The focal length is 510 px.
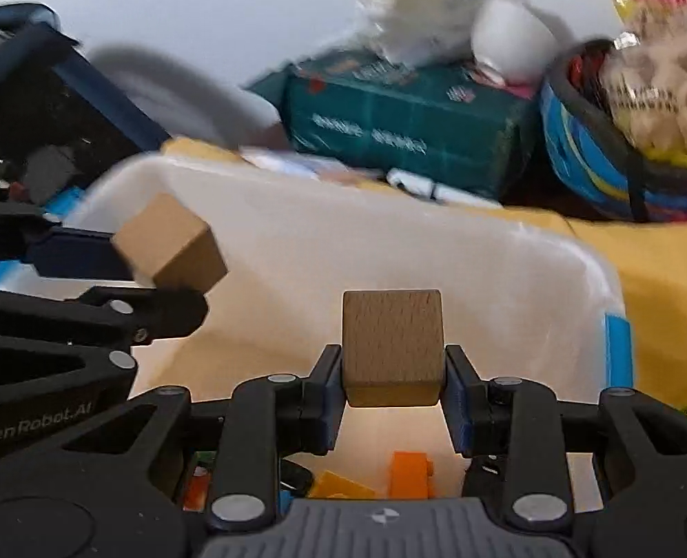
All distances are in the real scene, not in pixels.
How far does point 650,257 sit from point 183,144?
1.431ft

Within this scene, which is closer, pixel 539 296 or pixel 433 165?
pixel 539 296

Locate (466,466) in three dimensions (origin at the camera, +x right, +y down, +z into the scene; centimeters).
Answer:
(6.7, 10.7, 27.3)

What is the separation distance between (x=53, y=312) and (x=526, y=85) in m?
0.486

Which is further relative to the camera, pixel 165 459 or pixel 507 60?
pixel 507 60

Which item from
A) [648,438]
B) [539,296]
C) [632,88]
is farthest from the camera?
[632,88]

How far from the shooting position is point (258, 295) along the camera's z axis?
308 millimetres

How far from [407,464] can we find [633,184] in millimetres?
299

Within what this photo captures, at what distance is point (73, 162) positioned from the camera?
81.3 cm

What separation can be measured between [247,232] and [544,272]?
156mm

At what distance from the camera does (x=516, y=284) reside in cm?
23.4

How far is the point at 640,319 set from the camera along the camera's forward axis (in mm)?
314

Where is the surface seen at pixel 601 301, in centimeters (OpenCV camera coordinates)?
(10.4, 1.0, 19.0)

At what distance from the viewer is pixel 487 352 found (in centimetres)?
26.9

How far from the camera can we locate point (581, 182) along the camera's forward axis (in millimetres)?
427

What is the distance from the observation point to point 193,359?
334 millimetres

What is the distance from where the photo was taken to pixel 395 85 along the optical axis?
0.483m

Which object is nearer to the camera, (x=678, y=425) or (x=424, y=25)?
(x=678, y=425)

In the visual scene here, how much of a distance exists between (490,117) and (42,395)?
42.7 centimetres

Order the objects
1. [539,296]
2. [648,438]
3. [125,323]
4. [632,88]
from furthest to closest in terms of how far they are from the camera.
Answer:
1. [632,88]
2. [539,296]
3. [125,323]
4. [648,438]

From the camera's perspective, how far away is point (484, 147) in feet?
1.462

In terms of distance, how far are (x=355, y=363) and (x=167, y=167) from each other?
0.189m

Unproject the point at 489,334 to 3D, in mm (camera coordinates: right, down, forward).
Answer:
(76, 30, 261)
